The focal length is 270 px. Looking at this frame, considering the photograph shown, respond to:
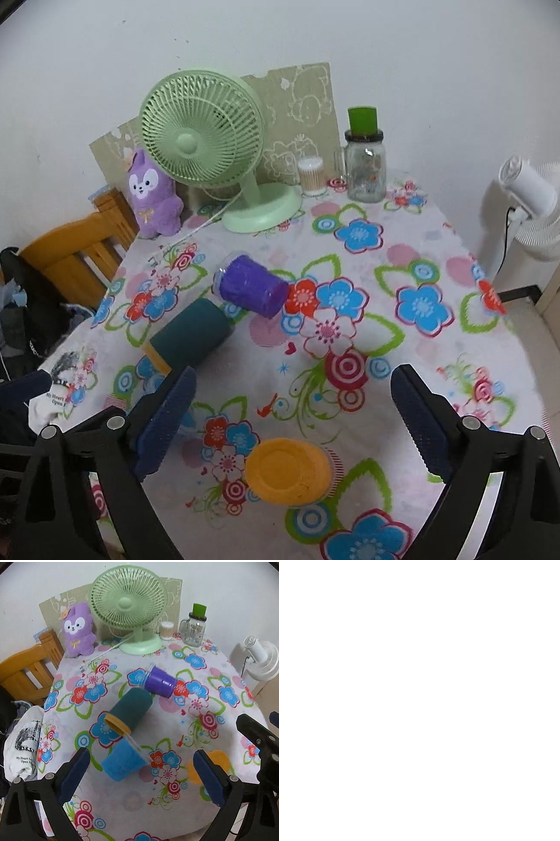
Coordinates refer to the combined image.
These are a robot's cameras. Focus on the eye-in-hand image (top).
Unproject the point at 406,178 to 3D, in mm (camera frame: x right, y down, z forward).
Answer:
(296, -244, 544)

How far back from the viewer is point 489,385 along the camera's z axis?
213mm

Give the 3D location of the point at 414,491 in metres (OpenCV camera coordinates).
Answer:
(0.126, 0.201, 0.167)

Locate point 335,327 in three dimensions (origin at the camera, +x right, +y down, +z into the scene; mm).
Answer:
(69, 59, 321)

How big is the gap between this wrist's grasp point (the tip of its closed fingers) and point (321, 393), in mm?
165

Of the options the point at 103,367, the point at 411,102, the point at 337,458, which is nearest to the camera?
the point at 337,458

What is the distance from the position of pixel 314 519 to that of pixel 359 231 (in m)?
0.422

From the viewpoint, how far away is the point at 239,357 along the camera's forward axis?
1.061 ft

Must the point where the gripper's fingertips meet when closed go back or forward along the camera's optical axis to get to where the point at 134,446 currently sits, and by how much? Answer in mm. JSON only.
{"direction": "back", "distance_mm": 66}

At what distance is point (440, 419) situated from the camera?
6.5cm

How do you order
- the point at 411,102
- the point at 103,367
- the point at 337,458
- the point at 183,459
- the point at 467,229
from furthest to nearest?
the point at 467,229
the point at 411,102
the point at 103,367
the point at 183,459
the point at 337,458

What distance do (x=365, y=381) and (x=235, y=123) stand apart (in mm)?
365

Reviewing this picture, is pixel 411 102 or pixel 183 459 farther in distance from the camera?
pixel 411 102

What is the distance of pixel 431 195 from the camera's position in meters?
0.618

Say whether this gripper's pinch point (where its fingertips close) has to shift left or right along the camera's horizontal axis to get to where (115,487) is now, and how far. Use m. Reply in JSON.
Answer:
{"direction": "left", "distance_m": 0.049}

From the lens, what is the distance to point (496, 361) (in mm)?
228

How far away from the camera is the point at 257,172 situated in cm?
59.5

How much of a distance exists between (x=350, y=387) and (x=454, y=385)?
0.121m

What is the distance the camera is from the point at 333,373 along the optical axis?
11.04 inches

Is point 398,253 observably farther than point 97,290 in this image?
No

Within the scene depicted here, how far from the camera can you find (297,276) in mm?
399

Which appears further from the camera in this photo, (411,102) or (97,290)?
(97,290)

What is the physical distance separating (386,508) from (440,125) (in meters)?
0.729

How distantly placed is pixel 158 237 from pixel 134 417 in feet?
1.967

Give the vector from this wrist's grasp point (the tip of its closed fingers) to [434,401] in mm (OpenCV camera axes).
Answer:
(47, -1, -52)

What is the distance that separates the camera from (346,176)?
48.5 cm

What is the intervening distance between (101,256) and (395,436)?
34.53 inches
